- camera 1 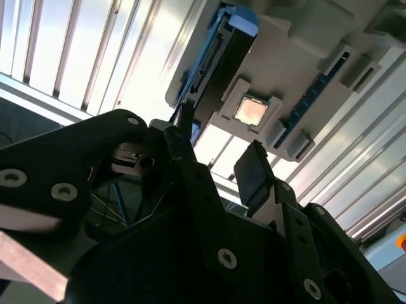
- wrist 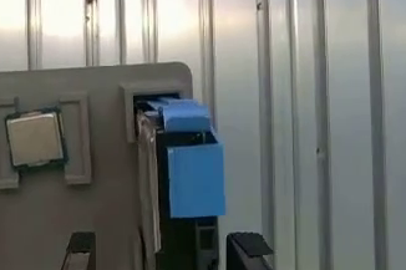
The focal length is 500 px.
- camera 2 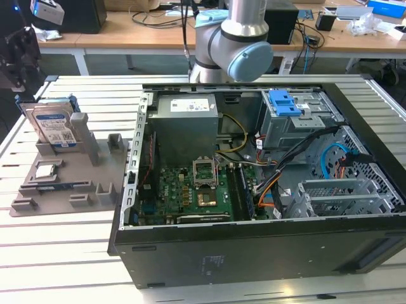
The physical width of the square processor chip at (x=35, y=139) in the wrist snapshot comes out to 3.4 centimetres.
